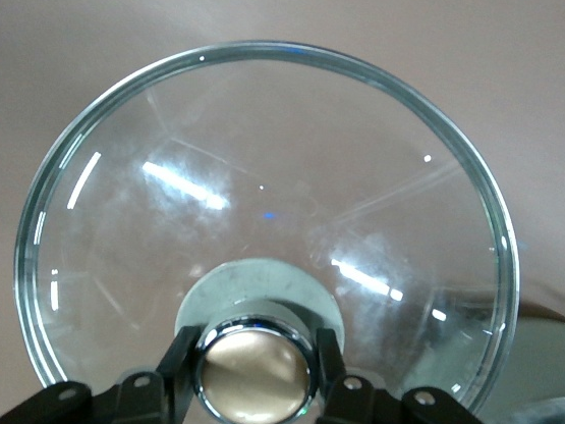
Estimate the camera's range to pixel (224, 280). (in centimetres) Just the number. 15.0
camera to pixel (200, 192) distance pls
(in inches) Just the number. 9.9
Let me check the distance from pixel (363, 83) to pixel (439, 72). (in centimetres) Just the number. 23.9
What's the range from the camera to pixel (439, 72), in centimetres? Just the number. 36.6
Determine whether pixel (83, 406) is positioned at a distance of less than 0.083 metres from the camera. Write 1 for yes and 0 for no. 0
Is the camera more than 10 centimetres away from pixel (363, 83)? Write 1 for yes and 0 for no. 1
